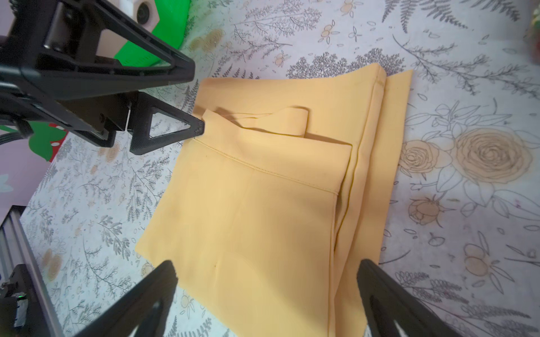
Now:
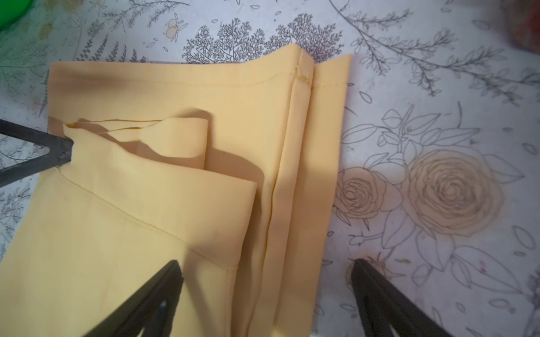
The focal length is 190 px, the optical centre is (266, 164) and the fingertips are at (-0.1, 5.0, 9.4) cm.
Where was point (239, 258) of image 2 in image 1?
[339, 189]
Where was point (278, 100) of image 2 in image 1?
[363, 94]
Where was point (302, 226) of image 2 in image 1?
[374, 177]
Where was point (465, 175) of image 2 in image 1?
[501, 143]
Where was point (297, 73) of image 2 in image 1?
[377, 79]
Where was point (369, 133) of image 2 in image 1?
[426, 119]
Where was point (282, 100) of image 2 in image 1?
[366, 94]
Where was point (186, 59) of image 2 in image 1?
[288, 77]
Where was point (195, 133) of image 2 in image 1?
[301, 117]
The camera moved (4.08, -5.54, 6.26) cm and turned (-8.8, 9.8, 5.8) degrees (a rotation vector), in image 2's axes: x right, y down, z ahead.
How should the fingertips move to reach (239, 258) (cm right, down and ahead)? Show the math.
In image 1: (339, 189)
Lens distortion: small
With the camera's turn undone = (339, 189) rotated by (8.8, -9.8, -5.8) degrees = (304, 154)
Shift in y = 154 - 258 = -104 px
Pixels from centre = 154 - 164 = -10 px
Depth = (focal length · move down - pixels from centre · move ahead) / shift = (190 · (-5.54) - (-10) · 6.26) / (-104) = (-1052.6 - (-62.6)) / (-104) = -990 / (-104) = 9.5 cm
Right of the camera ≈ -1.4 cm
Down from the camera ≈ 4.4 cm
From the fingertips = (right, down, depth) - fingertips = (-1.4, 4.4, 9.5) - (-0.1, 5.0, 9.4) = (-1.3, -0.6, 0.1) cm
Between the fingers? yes
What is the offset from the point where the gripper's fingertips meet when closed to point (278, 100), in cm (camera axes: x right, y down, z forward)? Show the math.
In image 1: (363, 94)
Lens distortion: small
With the camera's turn undone = (363, 94) rotated by (8.8, -9.8, -5.8) degrees = (322, 57)
Shift in x = 322 - 278 = 44 px
Pixels from centre = 322 - 266 = 56 px
Depth = (focal length · move right - pixels from centre · move ahead) / shift = (190 · 4.08 - 56 · 6.26) / 44 = (775.2 - 350.56) / 44 = 424.64 / 44 = 9.7 cm
Right of the camera ≈ 0.6 cm
Down from the camera ≈ -3.0 cm
From the fingertips = (right, down, depth) - fingertips = (0.6, -3.0, 9.7) - (-0.1, 5.0, 9.4) = (0.7, -8.0, 0.3) cm
Between the fingers? no
